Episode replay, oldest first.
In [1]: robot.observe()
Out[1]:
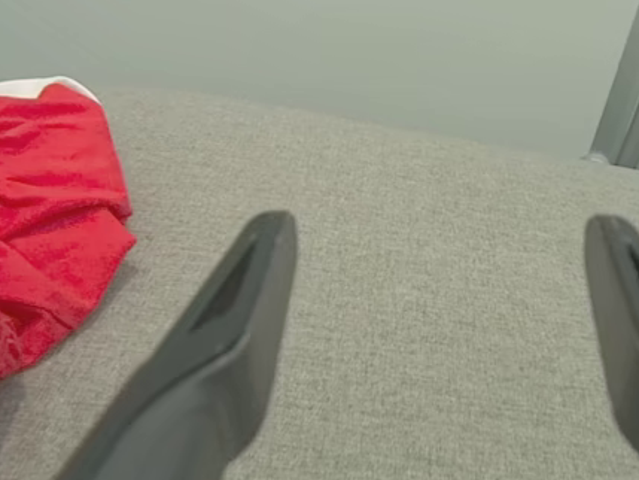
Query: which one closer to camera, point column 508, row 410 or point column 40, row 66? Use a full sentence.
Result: For point column 508, row 410 versus point column 40, row 66, closer to the camera is point column 508, row 410.
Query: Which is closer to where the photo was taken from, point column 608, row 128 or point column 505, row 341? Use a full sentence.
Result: Between point column 608, row 128 and point column 505, row 341, the one that comes first in depth is point column 505, row 341.
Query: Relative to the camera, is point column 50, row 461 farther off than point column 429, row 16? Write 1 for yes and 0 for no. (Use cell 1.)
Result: 0
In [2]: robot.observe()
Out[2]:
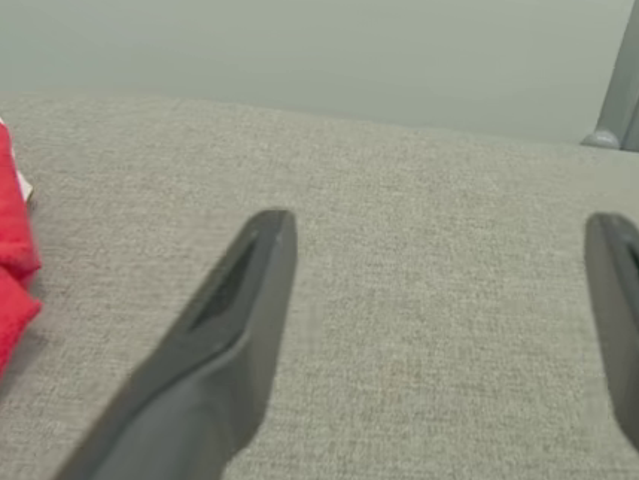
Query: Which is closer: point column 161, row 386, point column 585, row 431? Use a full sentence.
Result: Weighing point column 161, row 386 against point column 585, row 431 for camera distance, the nearer is point column 161, row 386.
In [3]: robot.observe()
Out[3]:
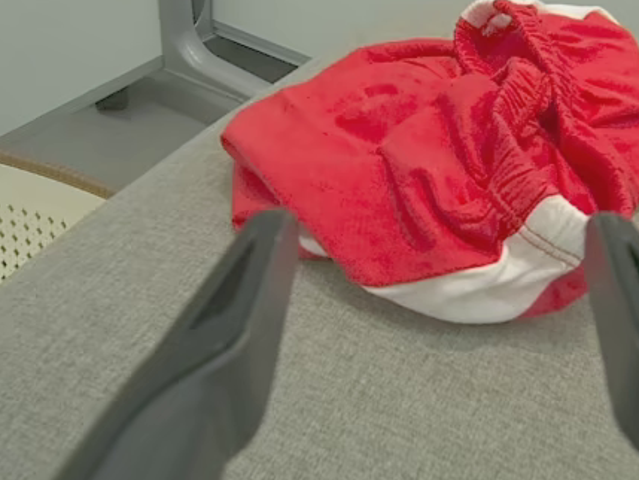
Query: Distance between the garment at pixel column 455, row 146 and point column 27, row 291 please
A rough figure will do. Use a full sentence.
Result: Between the garment at pixel column 455, row 146 and point column 27, row 291, the distance is 166 mm.
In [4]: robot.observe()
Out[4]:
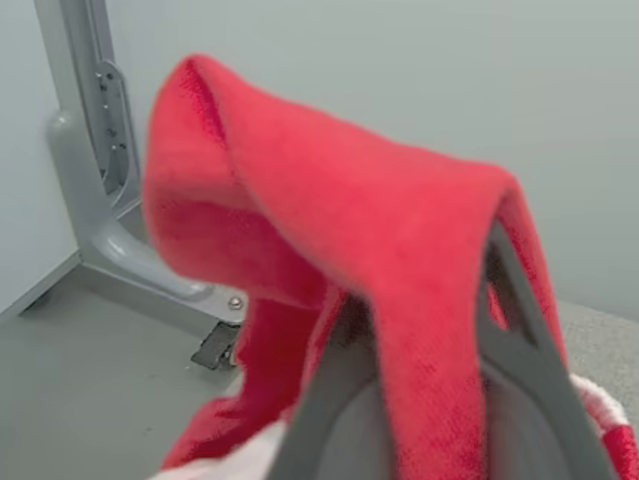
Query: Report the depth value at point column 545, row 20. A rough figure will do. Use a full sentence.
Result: The depth at point column 545, row 20 is 573 mm.
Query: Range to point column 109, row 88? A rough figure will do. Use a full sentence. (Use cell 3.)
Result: Point column 109, row 88 appears at a camera distance of 888 mm.
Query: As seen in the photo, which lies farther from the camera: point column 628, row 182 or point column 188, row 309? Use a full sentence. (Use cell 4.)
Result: Comparing point column 188, row 309 and point column 628, row 182, the more distant object is point column 188, row 309.
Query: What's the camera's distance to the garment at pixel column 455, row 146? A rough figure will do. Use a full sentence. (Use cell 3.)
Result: The range from the camera to the garment at pixel column 455, row 146 is 275 mm.
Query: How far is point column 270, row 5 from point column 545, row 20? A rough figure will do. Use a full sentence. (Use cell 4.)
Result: Point column 270, row 5 and point column 545, row 20 are 270 mm apart.
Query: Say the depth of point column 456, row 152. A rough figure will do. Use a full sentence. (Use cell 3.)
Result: The image puts point column 456, row 152 at a depth of 275 mm.
